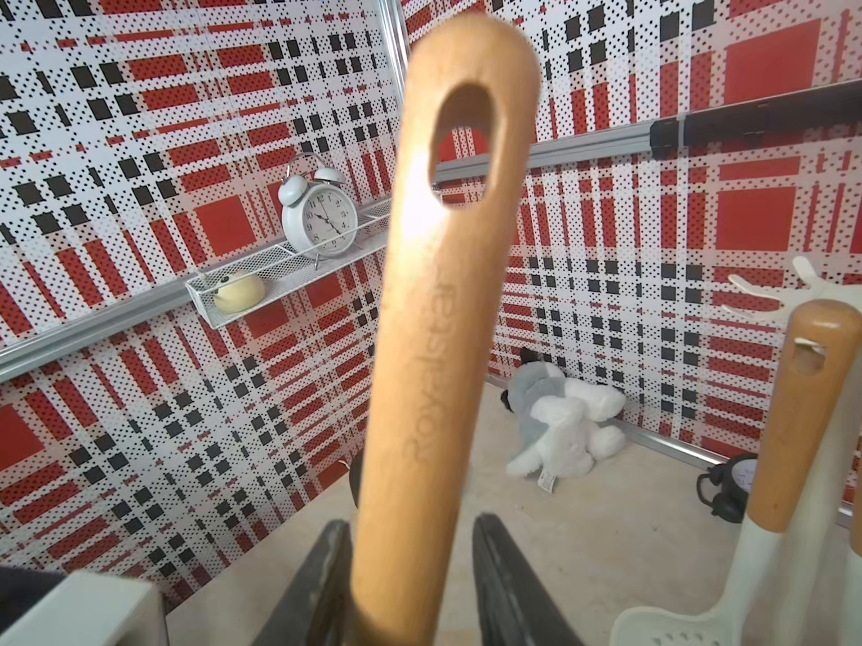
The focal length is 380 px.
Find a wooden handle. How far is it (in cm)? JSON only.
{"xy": [474, 68], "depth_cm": 5.2}
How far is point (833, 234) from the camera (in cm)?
40.1
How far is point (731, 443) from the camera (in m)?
0.593
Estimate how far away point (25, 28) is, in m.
0.436
